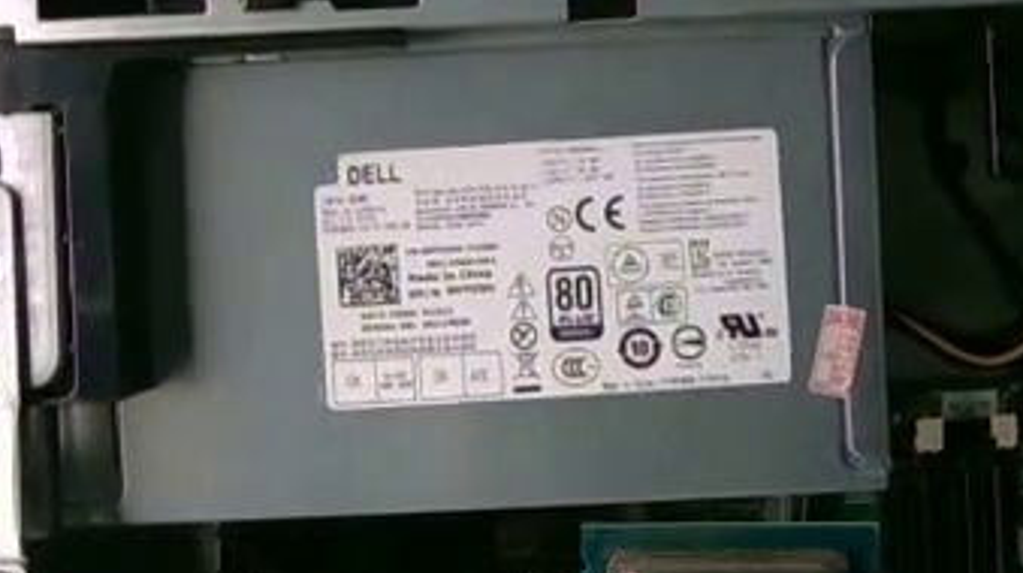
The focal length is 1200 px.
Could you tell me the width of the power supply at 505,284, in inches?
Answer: Around 3.0in, I'd say.
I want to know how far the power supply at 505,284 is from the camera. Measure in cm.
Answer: Somewhere near 19.9cm.
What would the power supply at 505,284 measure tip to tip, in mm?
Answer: Best guess, 113mm.
